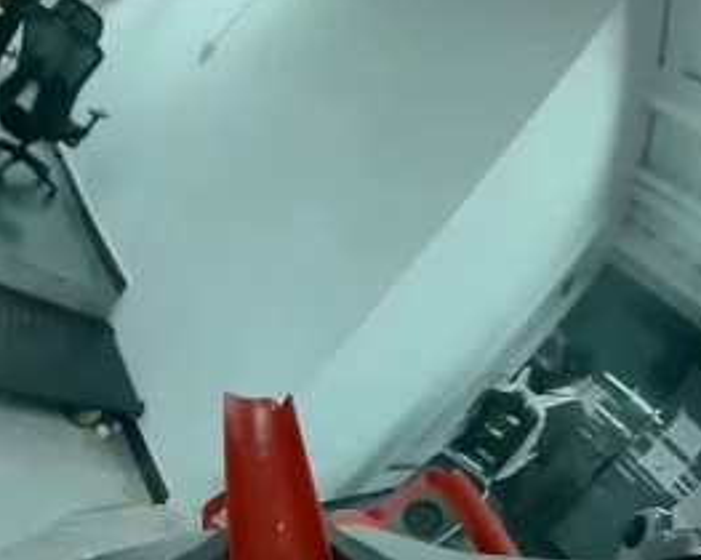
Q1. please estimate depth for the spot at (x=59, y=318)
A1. About 1.37 m.

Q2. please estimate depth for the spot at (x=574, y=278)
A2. About 2.80 m.

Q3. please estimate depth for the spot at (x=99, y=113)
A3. About 2.08 m.

